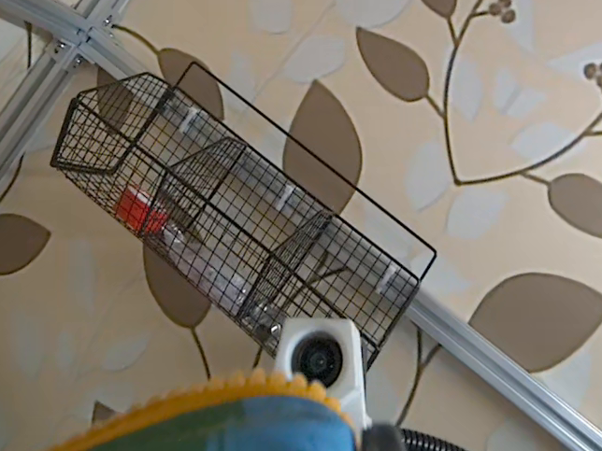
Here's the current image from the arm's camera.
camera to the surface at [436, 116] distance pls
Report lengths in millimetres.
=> 696
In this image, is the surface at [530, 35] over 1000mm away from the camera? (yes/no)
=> No
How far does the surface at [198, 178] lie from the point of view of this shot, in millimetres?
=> 720
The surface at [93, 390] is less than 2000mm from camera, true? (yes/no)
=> Yes
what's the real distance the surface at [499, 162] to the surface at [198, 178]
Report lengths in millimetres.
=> 338
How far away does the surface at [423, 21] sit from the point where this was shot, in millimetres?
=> 698
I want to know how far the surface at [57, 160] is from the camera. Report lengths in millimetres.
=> 634
